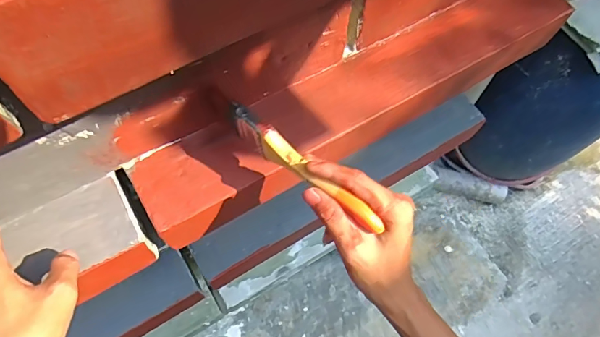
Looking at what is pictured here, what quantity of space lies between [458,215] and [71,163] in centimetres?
145.3

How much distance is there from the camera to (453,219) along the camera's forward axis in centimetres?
154.6

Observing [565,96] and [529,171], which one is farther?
[529,171]

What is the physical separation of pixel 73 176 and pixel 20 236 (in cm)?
8.4

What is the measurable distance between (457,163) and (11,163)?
1.424 m

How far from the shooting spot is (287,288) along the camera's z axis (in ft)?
4.663

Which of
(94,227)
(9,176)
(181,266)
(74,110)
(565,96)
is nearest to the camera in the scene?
(74,110)

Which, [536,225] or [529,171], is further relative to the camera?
[536,225]

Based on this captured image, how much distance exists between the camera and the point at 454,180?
1.573m

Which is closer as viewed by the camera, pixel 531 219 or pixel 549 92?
pixel 549 92

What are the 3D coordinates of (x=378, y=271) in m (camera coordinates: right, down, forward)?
(0.066, 0.086, 0.350)

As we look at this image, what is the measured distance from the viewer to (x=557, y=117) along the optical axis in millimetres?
1137

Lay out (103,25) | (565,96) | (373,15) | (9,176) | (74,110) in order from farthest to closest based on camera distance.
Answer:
(565,96)
(373,15)
(9,176)
(74,110)
(103,25)

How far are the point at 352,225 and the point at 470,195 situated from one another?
1.364 metres

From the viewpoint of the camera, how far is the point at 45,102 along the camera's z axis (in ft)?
0.696

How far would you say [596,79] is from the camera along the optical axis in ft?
3.311

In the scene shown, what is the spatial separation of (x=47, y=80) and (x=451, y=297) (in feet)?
4.779

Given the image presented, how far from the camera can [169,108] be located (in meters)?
0.405

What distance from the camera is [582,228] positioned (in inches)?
62.65

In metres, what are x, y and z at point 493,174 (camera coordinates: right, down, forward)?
(0.688, 0.022, 1.482)

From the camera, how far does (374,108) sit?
0.479 m

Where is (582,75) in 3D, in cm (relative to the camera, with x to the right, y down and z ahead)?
(67.9, -22.3, 99.7)

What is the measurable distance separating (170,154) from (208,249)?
0.279m
